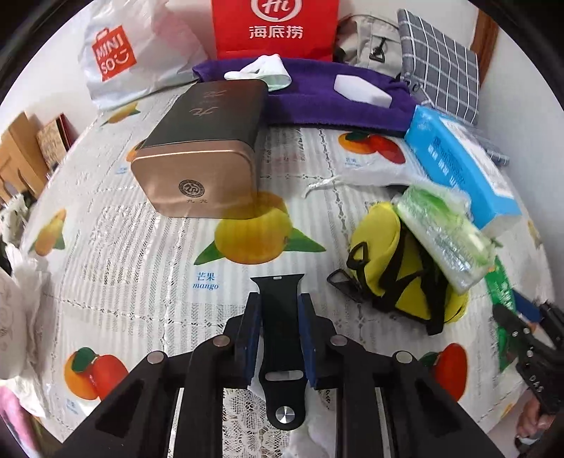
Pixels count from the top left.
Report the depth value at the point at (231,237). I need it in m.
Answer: Around 0.149 m.
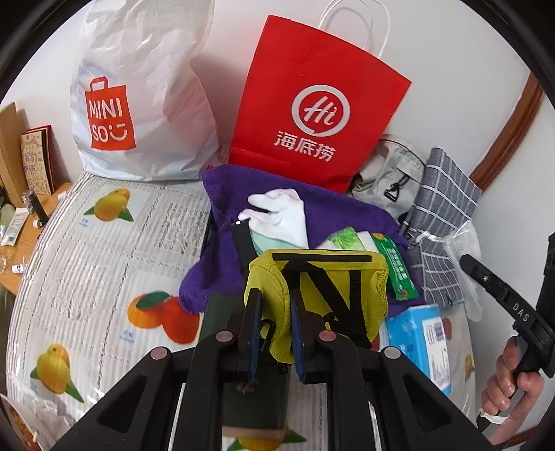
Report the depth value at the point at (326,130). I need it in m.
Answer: Around 0.284 m.
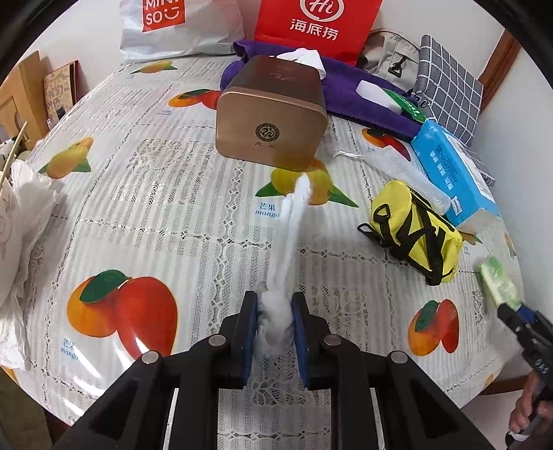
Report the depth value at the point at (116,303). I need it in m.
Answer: Around 0.100 m.
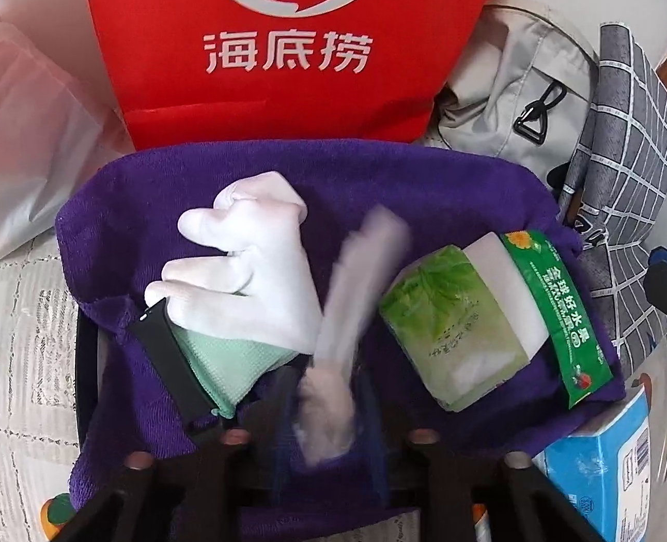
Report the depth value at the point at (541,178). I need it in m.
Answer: Around 0.244 m.
